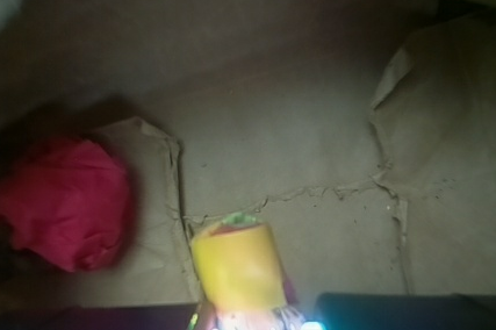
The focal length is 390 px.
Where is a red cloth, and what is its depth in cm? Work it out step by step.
Pixel: (63, 200)
Edge pixels: (8, 175), (125, 226)
Apparent size = sqrt((125 - 8)^2 + (226 - 175)^2) = 128 px
Real size: about 5.6 cm
Distance = focal length * real size / apparent size = 390 * 5.6 / 128 = 17.1 cm
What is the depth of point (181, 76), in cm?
18.6
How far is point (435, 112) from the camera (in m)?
0.181
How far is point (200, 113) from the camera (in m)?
0.189
